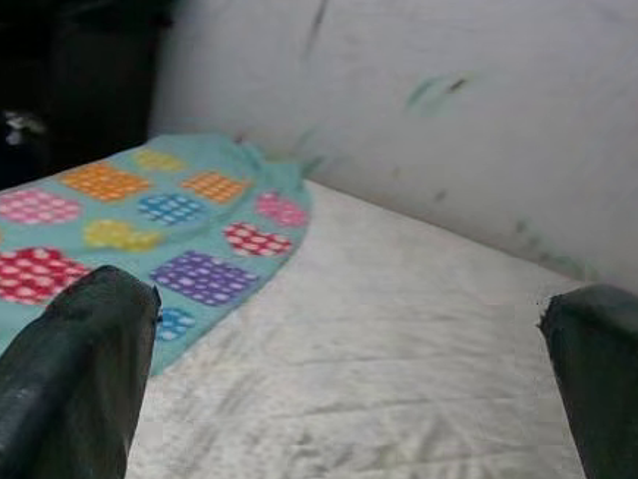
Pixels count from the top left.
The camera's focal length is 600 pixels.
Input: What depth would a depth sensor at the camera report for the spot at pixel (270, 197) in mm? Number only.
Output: 1172
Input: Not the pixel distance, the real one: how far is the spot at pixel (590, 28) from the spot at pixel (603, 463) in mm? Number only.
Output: 1211
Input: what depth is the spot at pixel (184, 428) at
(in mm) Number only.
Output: 580
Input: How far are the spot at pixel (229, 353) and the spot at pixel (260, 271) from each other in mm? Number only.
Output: 219
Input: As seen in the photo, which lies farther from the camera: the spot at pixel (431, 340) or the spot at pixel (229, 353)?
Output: spot at pixel (431, 340)
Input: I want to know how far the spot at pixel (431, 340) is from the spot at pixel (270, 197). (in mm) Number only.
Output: 469
